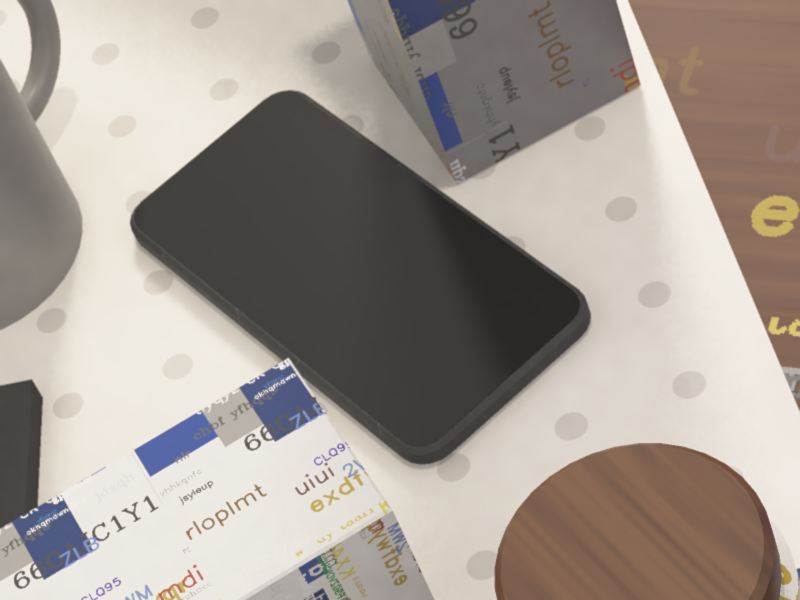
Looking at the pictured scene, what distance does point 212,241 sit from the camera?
0.909 meters

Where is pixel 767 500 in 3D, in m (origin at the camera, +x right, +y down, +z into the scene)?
(0.104, 0.057, 0.805)

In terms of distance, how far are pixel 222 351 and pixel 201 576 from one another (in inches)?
6.05

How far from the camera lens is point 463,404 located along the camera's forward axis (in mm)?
843

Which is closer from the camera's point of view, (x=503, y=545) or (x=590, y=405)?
(x=503, y=545)

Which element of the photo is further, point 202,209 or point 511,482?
point 202,209

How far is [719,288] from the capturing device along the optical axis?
2.806ft

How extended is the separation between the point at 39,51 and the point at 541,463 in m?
0.236

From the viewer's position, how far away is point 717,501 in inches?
25.86

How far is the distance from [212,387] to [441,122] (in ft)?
0.356

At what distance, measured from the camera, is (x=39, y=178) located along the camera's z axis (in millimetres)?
906

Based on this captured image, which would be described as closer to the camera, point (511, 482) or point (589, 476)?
point (589, 476)

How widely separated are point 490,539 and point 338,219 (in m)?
0.132

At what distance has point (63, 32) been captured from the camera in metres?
1.000

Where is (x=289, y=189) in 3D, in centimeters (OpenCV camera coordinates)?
(-3.5, -3.5, 91.4)

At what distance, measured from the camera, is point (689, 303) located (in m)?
0.855

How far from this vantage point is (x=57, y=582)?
0.759 metres
